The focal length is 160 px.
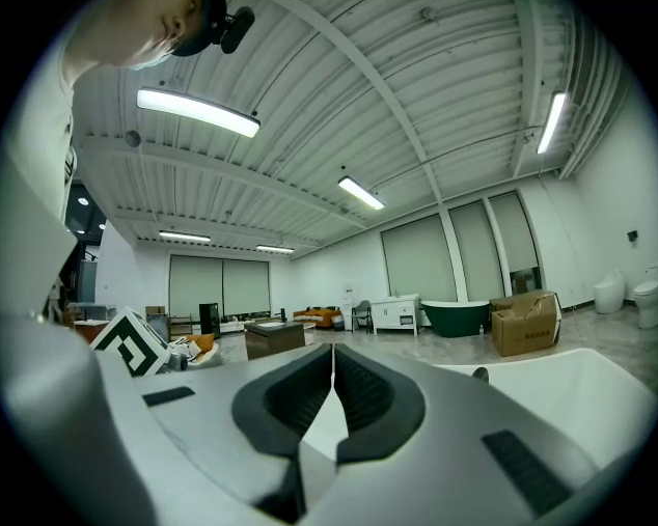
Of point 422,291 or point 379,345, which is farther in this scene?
point 422,291

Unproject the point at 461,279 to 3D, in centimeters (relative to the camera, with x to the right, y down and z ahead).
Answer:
(276.8, 33.7, 268.4)

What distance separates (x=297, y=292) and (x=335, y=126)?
590.3cm

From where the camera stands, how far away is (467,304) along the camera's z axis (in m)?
2.32

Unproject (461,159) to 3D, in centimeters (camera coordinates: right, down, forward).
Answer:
(221.5, -177.4, 188.0)

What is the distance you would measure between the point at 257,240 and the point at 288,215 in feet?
6.14

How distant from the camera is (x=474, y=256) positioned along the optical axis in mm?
2563

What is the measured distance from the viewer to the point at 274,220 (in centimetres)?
368.3

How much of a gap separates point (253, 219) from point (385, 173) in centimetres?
299.1

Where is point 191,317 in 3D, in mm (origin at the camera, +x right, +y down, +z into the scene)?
(-4179, 1640, 3741)

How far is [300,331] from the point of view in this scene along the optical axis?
69.24 inches

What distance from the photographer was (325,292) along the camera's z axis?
5.46 metres

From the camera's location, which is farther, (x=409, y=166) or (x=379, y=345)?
(x=379, y=345)

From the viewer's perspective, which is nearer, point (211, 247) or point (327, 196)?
point (327, 196)

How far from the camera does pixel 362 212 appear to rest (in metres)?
3.74

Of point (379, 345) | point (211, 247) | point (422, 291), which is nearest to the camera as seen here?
point (379, 345)

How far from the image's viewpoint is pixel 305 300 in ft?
20.22

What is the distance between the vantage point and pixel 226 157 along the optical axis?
167.4 centimetres

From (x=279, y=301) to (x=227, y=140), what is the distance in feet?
18.18

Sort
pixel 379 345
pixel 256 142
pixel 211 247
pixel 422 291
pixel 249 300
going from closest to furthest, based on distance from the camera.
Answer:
pixel 256 142 → pixel 379 345 → pixel 422 291 → pixel 211 247 → pixel 249 300

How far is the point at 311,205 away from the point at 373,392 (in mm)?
3044

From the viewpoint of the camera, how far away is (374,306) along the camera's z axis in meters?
3.53

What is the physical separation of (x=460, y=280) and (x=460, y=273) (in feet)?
0.51
